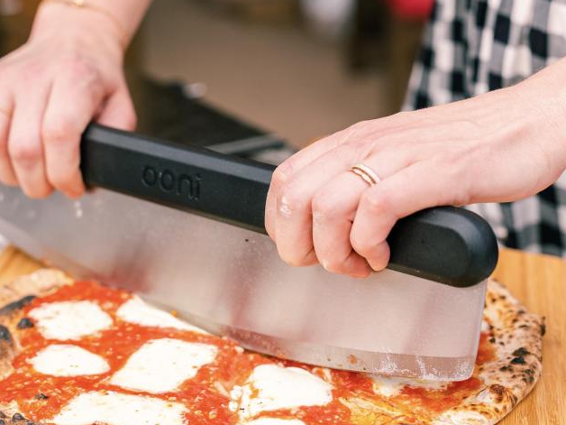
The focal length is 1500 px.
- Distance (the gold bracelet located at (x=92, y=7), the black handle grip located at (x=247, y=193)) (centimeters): 21.6
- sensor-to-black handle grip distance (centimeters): 77.3
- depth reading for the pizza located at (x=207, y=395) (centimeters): 78.6
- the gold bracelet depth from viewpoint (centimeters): 93.1
